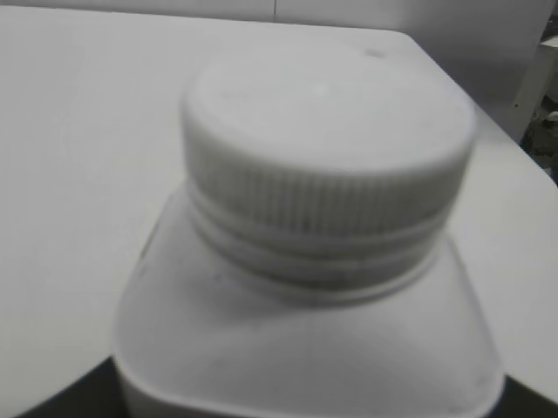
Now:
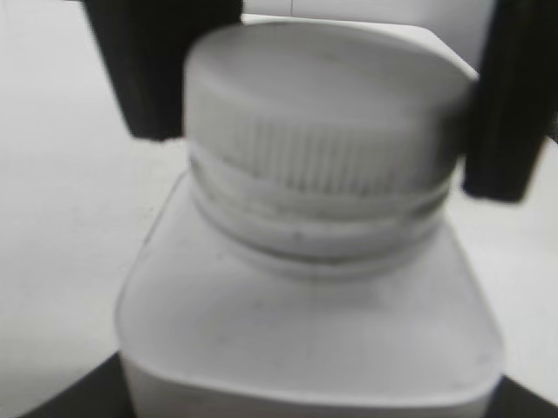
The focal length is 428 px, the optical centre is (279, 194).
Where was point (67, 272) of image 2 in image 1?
[71, 287]
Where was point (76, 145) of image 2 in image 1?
[73, 165]
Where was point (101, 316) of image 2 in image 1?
[104, 328]
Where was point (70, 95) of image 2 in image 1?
[64, 114]
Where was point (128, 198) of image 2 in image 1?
[124, 215]
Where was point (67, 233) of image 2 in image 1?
[69, 251]
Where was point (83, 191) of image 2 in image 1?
[81, 209]
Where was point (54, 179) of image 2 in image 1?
[54, 199]
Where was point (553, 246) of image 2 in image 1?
[516, 250]
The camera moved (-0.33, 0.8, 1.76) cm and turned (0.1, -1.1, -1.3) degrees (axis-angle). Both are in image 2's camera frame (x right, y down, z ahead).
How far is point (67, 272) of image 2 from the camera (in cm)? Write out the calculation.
Match in image 1: (71, 287)
Lens distortion: small
With the camera's turn undone = (71, 287) rotated by (-0.1, 1.1, 1.3) degrees = (79, 282)
Shift in x = 79 - 67 = 12 px
Pixels from centre = 79 - 279 = -200 px
Depth = (focal length * move right - pixels from centre * move ahead) / shift = (428 * (-0.33) - (-200) * 1.76) / 12 = (-141.24 - (-352)) / 12 = 210.76 / 12 = 17.6 cm
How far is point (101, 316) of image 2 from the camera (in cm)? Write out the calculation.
Match in image 1: (104, 328)
Lens distortion: small
With the camera's turn undone = (104, 328) rotated by (-0.1, 1.1, 1.3) degrees = (110, 324)
Shift in x = 110 - 101 = 9 px, too small to triangulate
Depth ~ 16.4 cm
